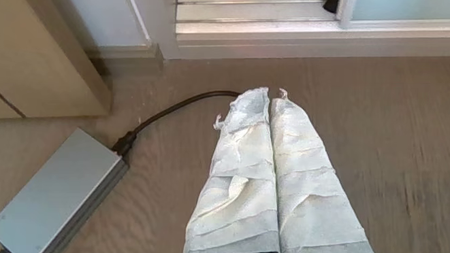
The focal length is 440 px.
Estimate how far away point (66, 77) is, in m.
0.676
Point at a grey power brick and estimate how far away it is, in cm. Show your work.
Pixel: (58, 198)
Edges: (33, 176), (84, 222)
Apparent size = sqrt((84 - 33)**2 + (222 - 176)**2) = 69 px
True size ~ 11.5 cm
Depth = focal length * true size / apparent size = 440 * 11.5 / 69 = 73.3 cm
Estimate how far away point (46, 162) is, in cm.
74.9
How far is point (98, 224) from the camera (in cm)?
75.0
